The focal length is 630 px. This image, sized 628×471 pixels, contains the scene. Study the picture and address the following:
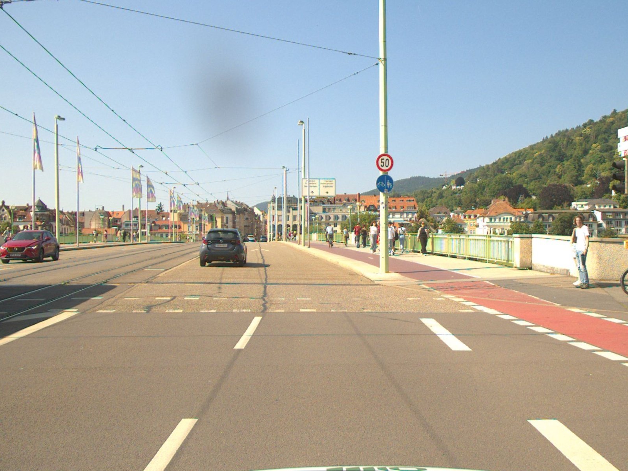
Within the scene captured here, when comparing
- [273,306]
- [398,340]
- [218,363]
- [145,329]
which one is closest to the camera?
[218,363]

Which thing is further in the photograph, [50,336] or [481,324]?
[481,324]

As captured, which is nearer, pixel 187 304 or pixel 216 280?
pixel 187 304

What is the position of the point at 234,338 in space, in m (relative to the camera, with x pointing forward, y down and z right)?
(8.75, 1.35, -1.08)

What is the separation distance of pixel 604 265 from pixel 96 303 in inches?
534

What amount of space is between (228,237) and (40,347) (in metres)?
16.7

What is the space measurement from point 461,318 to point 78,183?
55994 millimetres

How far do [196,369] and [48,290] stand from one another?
9596mm

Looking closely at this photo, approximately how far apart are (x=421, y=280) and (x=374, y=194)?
374 centimetres

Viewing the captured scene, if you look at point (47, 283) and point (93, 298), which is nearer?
point (93, 298)

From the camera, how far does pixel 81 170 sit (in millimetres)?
60882

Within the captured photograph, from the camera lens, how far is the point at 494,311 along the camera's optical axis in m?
11.8

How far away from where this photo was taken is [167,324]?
33.6 ft

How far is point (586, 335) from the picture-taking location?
367 inches

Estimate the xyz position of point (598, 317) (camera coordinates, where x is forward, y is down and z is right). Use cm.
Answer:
(1118, 141, 511)

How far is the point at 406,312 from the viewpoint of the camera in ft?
38.0

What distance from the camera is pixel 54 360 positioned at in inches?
290

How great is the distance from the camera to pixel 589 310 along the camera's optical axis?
12.1m

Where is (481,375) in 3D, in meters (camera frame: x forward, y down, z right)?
(6.72, 1.42, 1.79)

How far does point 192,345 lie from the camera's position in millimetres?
8277

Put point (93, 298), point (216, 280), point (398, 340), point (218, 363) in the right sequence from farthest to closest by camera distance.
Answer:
point (216, 280)
point (93, 298)
point (398, 340)
point (218, 363)

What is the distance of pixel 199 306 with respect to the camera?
40.2 ft

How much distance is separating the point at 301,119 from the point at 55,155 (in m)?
21.1
